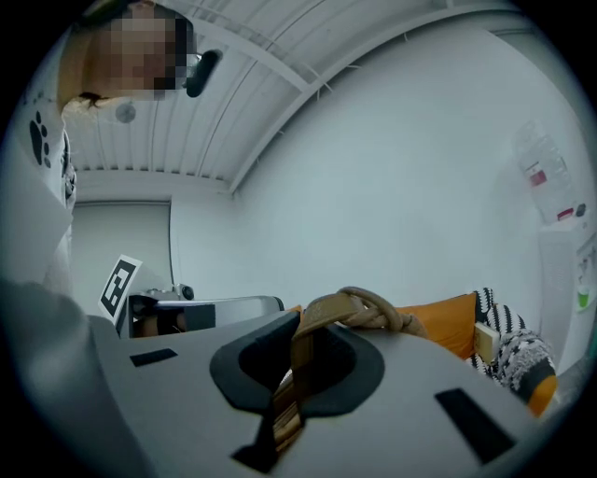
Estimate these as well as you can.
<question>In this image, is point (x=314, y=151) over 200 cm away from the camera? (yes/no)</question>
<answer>No.</answer>
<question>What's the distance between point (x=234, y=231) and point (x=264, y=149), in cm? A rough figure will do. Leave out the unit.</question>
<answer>138</answer>
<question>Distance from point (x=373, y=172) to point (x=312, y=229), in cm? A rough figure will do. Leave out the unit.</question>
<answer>73</answer>
